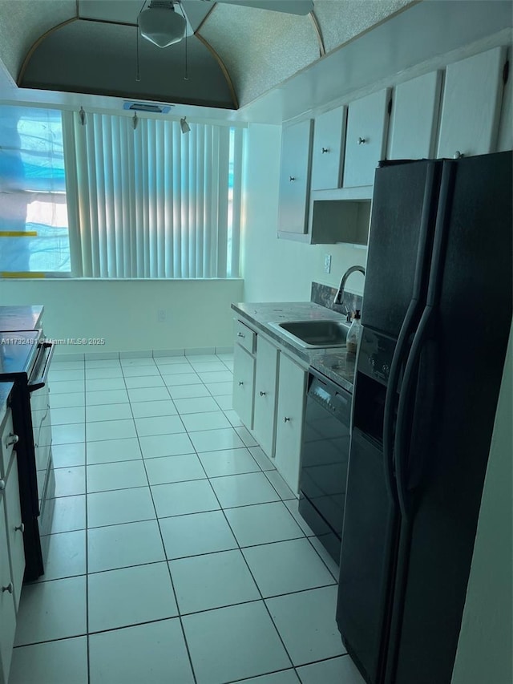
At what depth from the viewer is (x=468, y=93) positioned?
174 centimetres

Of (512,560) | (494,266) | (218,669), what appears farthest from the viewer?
(218,669)

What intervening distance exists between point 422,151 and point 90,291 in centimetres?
380

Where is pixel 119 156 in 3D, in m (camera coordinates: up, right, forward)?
(1.79, -1.33, 4.79)

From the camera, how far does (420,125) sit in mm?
1976

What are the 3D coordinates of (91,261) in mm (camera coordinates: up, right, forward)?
(810, -1648, 4945)

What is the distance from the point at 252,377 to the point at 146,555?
129cm

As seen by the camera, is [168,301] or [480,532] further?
[168,301]

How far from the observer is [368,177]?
2.38 metres

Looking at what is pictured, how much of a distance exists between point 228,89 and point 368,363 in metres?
2.54

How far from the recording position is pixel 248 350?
3193mm

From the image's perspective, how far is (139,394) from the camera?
4.23 metres

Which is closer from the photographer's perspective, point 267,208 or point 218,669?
point 218,669

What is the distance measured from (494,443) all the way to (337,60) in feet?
6.16

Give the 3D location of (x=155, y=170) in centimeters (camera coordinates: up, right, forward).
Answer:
(170, -101, 491)

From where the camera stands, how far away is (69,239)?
4.85 m

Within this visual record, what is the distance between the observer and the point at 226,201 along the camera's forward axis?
5.19m

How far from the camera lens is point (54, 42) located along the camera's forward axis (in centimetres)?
289

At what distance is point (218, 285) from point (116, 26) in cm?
281

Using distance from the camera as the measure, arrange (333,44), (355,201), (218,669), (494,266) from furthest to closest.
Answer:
(355,201) → (333,44) → (218,669) → (494,266)

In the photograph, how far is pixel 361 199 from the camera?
2.49m

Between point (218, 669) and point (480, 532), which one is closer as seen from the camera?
point (480, 532)

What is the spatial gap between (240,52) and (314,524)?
2787 mm
